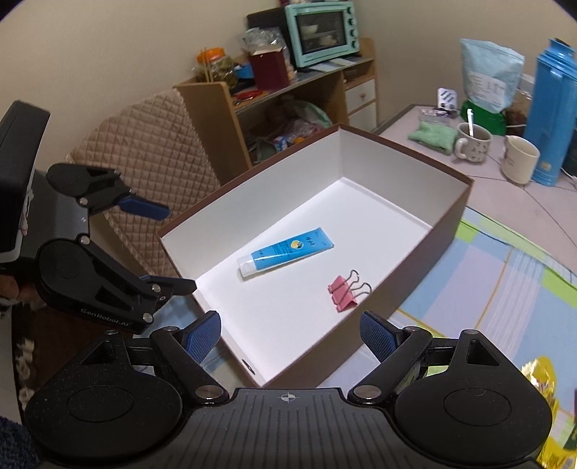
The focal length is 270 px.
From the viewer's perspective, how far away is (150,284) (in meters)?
0.18

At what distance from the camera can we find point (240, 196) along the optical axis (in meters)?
0.38

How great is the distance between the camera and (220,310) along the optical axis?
1.216 ft

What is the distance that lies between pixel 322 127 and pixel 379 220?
3.027ft

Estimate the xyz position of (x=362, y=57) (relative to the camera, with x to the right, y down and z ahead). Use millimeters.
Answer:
(382, -978, 1077)

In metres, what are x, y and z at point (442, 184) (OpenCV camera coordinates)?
(0.218, -0.092, 0.325)

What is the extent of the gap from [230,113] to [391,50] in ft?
3.06

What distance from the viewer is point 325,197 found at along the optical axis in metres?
0.48

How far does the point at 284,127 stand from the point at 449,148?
0.84 m

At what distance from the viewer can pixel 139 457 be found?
33mm

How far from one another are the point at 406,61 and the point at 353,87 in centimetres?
32.6

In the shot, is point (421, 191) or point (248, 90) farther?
point (248, 90)

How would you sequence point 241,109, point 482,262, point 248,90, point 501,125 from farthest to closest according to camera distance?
point 248,90 → point 241,109 → point 501,125 → point 482,262

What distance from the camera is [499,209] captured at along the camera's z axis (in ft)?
1.28

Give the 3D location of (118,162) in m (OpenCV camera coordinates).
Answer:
(-0.535, -0.277, 0.698)

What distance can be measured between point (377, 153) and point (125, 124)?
29.38 inches

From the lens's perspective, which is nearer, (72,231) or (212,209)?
(72,231)

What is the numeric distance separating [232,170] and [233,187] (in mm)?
672

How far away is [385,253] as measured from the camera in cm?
38.0

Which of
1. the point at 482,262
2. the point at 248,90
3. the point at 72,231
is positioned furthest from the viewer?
the point at 248,90

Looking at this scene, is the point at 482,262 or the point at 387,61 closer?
the point at 482,262

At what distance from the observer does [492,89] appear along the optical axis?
468 mm

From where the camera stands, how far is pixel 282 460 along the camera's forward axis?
3.7 cm
